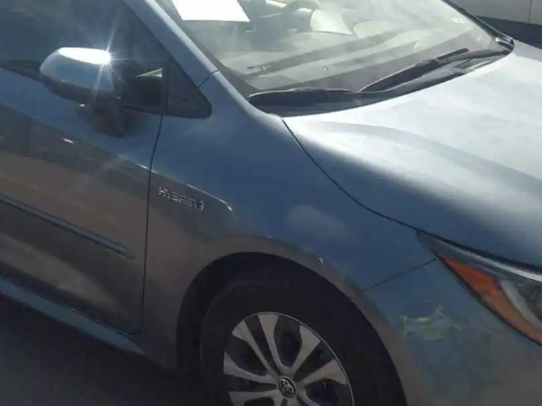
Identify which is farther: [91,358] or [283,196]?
[91,358]

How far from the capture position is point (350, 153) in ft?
9.18

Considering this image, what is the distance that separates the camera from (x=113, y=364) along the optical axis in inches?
149

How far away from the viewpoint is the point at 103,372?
3718 millimetres

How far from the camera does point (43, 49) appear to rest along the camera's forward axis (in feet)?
11.1

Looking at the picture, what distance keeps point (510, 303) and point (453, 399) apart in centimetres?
29

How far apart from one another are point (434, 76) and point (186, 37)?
858 mm

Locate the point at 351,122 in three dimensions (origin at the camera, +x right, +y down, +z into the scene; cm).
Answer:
(24, -24, 296)

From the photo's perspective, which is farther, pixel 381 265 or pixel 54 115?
pixel 54 115

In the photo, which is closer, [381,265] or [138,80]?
[381,265]

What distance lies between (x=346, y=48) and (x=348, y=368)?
1206mm

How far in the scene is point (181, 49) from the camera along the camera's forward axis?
10.2 feet

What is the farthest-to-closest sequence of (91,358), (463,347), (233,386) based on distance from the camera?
(91,358) > (233,386) > (463,347)

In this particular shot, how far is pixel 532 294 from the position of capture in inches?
98.3

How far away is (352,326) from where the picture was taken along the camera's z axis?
2674 mm

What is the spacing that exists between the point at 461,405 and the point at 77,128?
4.84 ft

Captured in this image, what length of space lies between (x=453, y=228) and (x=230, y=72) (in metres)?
0.90

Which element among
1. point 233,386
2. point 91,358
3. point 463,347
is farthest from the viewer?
point 91,358

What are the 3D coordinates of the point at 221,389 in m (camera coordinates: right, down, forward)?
(-0.15, 0.57, 3.09)

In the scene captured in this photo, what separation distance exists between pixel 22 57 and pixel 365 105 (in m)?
1.20

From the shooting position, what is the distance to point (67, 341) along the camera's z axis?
3930 millimetres

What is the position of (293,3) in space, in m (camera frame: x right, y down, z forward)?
(0.08, -0.70, 3.57)

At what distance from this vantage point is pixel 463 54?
3.67 metres
